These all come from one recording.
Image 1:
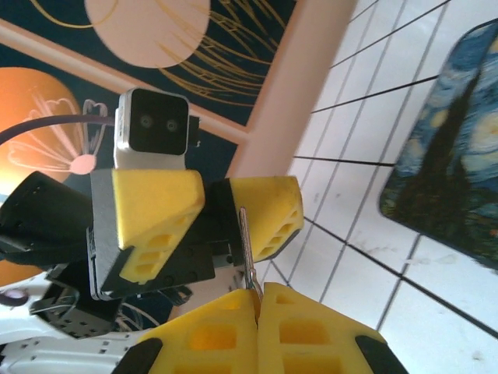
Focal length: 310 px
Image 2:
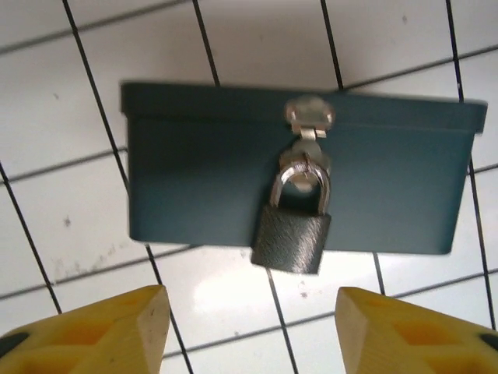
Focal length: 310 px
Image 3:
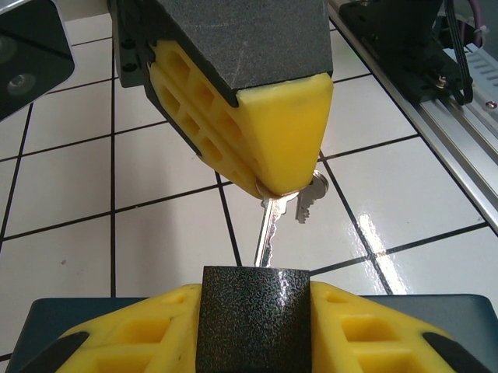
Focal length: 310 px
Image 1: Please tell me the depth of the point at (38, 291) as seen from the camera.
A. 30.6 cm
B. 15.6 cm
A. 30.6 cm
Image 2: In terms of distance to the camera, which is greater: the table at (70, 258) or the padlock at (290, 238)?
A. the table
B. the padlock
A. the table
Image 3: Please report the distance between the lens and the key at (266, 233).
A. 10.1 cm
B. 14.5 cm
A. 10.1 cm
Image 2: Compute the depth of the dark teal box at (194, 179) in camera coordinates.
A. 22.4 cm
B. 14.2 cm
B. 14.2 cm
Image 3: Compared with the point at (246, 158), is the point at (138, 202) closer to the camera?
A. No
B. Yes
A. No
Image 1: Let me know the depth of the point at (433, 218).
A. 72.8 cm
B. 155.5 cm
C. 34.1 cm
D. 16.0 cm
D. 16.0 cm
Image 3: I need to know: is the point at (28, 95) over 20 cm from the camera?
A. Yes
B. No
B. No
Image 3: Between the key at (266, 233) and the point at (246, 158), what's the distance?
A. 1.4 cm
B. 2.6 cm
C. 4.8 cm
B. 2.6 cm
